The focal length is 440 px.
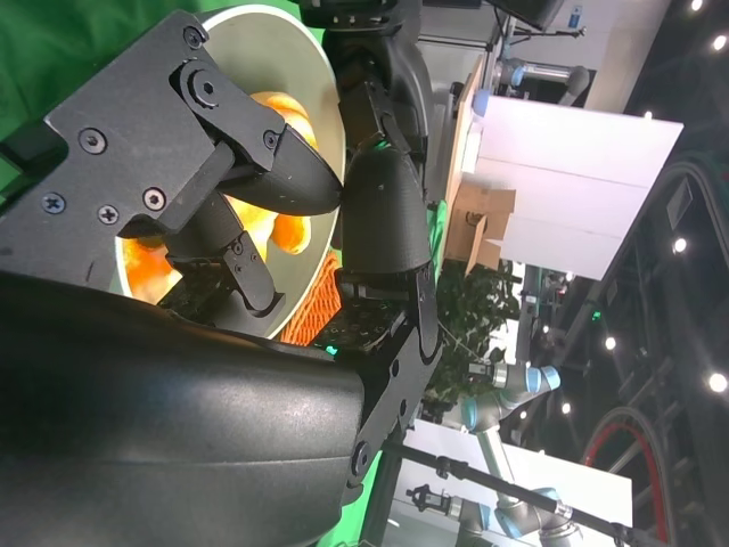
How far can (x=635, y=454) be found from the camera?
4.23m

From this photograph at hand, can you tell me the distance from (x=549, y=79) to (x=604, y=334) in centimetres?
337.3

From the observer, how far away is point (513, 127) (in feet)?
7.61

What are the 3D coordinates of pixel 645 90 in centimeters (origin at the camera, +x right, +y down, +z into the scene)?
(308.3, -203.9, 489.9)

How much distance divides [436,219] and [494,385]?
53.4 centimetres

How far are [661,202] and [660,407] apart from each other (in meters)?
2.13

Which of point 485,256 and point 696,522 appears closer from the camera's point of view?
point 485,256

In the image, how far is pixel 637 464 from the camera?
13.582 ft

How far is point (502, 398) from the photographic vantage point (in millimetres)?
1393

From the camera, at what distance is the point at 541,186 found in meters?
2.48

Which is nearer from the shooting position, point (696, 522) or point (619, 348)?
point (696, 522)

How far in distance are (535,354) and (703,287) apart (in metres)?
2.01

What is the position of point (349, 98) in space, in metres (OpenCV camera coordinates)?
(-0.013, -0.107, 0.273)

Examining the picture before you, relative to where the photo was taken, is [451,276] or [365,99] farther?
[451,276]

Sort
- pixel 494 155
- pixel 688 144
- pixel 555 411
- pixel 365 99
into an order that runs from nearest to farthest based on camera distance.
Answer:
pixel 365 99, pixel 494 155, pixel 688 144, pixel 555 411

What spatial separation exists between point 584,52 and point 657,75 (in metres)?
0.85

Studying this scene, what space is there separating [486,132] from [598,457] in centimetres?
428.7

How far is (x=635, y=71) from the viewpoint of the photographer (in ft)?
15.66

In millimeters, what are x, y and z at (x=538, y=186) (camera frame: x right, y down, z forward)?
(946, -485, 2482)

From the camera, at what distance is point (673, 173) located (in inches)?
175.27

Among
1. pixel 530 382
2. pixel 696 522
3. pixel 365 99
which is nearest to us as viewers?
pixel 365 99

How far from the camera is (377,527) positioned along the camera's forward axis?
117.2 centimetres

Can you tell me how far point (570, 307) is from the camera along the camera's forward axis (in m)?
5.25
